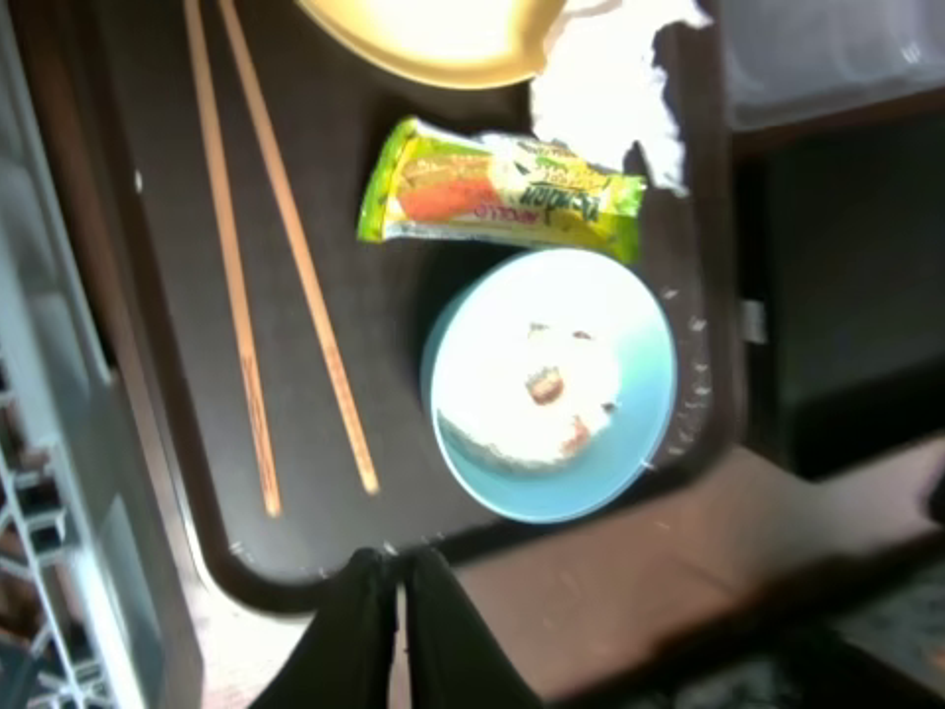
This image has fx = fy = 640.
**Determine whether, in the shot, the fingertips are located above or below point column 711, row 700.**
Above

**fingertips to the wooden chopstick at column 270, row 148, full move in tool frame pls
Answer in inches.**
Left 2.0 in, up 1.3 in and forward 8.2 in

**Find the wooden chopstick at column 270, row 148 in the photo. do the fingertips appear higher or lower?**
Lower

